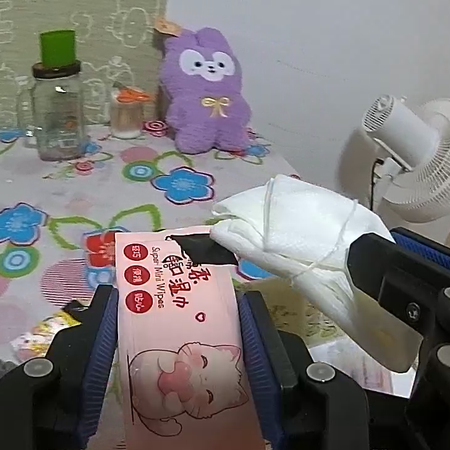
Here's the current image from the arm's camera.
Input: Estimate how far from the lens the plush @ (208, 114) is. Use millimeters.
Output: Approx. 565 millimeters.
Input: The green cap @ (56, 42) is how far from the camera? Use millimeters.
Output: Approx. 470 millimeters.
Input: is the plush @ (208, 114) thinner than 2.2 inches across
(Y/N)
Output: N.
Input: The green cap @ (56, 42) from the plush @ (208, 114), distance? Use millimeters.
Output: Approx. 247 millimeters.
